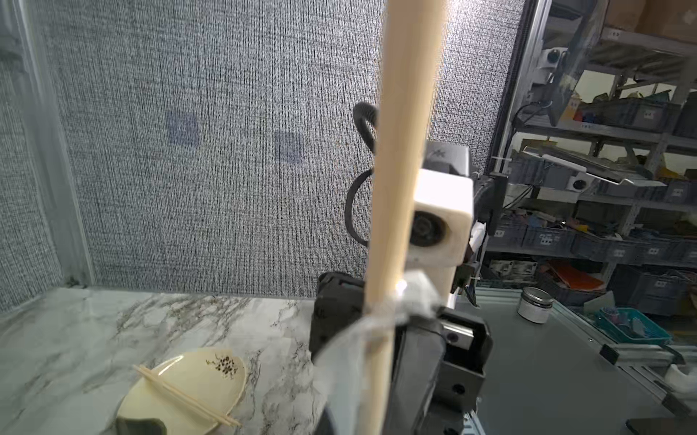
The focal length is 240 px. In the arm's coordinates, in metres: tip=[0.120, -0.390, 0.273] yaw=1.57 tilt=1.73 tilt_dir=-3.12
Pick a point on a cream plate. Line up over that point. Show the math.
Cream plate: at (209, 373)
Spot straight below the gripper: below the image
Error right in the image ~ -0.192 m
Error up in the image ~ 0.210 m
Image right, in the arm's axes = (cos(yaw), sin(yaw)) = (cos(1.57), sin(1.57)) = (0.001, 1.000)
Image up, in the arm's axes = (-sin(yaw), cos(yaw)) = (-1.000, 0.001)
Move = error right * image right + error up * image up = -0.192 * (0.001, 1.000) + 0.210 * (-1.000, 0.001) = (-0.210, -0.192) m
Goal = tip + move = (0.120, -0.390) + (-0.210, -0.192) = (-0.090, -0.582) m
Length of the move = sqrt((-0.210)**2 + (-0.192)**2) = 0.285 m
Lined up before moving (within 0.02 m)? 0.285 >= 0.02, so no
